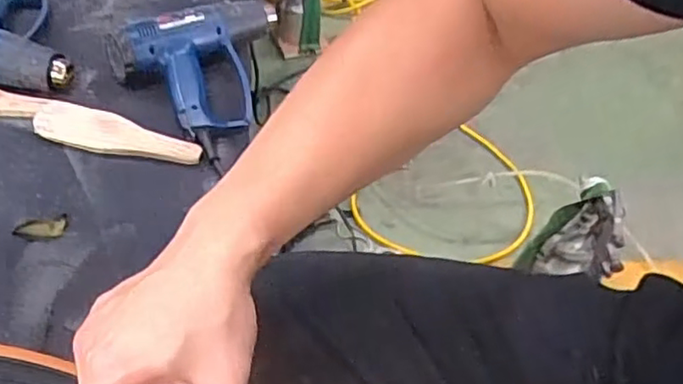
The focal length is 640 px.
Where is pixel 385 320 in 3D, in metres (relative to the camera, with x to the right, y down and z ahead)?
(0.031, 0.097, 0.485)

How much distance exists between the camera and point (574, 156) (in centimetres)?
131.4

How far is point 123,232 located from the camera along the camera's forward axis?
2.216 feet

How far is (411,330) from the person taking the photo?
0.48m

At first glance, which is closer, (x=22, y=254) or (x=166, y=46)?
(x=22, y=254)

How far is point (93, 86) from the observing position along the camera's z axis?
842mm

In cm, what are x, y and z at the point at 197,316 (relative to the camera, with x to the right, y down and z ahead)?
(-7.5, 6.5, 32.3)

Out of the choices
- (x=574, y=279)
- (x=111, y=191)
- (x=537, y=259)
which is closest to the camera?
(x=574, y=279)

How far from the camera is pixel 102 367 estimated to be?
0.31m

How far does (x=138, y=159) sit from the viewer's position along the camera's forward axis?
2.454ft

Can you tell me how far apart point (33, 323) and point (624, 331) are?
52.5 centimetres

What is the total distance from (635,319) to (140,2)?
883 mm

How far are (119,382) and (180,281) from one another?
61 millimetres

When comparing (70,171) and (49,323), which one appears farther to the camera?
(70,171)

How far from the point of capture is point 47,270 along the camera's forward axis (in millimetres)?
643

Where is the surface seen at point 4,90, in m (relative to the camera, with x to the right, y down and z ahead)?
(-0.451, -0.138, 0.811)

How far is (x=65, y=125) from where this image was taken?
0.77m

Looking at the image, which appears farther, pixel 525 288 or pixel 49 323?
pixel 49 323

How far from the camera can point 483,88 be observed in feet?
1.27

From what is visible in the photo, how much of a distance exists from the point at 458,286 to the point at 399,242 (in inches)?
24.53

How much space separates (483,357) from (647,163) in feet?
3.46

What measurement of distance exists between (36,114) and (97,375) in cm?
56.9

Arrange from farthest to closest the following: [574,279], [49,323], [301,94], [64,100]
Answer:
1. [64,100]
2. [49,323]
3. [574,279]
4. [301,94]
